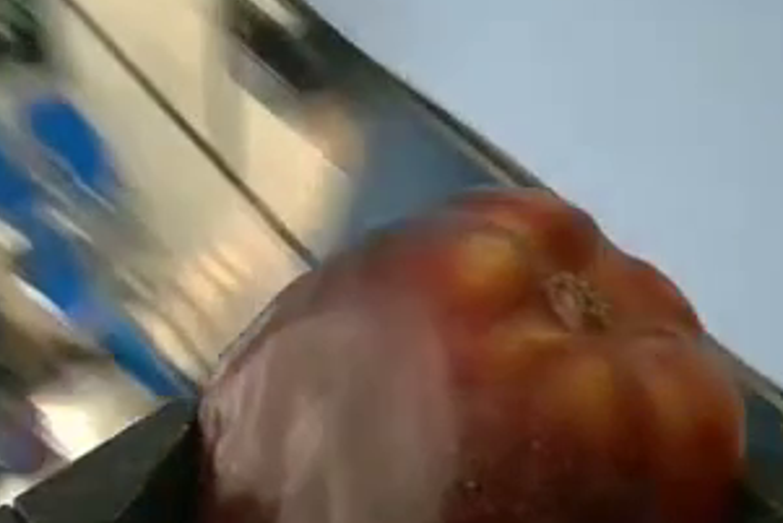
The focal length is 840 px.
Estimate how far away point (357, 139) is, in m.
0.42
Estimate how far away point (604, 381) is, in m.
0.07
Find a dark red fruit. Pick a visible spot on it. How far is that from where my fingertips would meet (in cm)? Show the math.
Where the fingertips would meet: pixel (407, 429), depth ~ 10.9 cm
Dark red fruit: pixel (466, 464), depth ~ 7.2 cm
Ahead = object depth - fingertip depth = 7.2 - 10.9 = -3.7 cm
Right of the fingertips ~ 0.2 cm
Down from the fingertips ~ -0.3 cm
Distance = sqrt(ahead**2 + right**2 + down**2) = sqrt((-3.7)**2 + 0.2**2 + (-0.3)**2) = 3.7 cm
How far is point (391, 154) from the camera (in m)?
0.41
